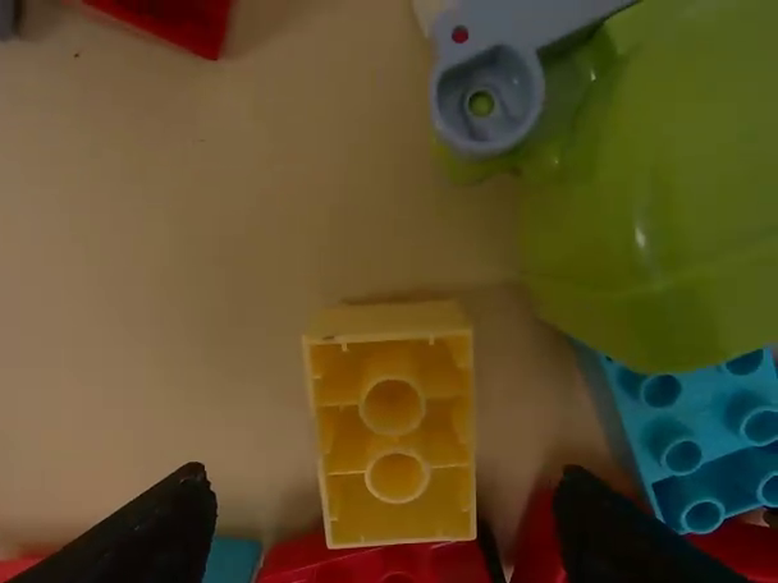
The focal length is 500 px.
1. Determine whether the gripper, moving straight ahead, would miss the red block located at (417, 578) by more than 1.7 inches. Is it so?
No.
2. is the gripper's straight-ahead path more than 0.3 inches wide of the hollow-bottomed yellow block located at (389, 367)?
Yes.
